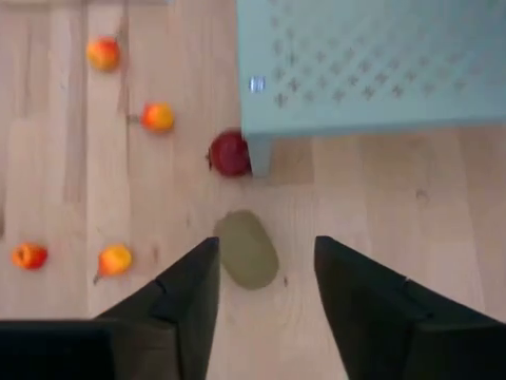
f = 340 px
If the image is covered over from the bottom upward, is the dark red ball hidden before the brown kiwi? no
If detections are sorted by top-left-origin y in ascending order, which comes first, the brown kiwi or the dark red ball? the dark red ball
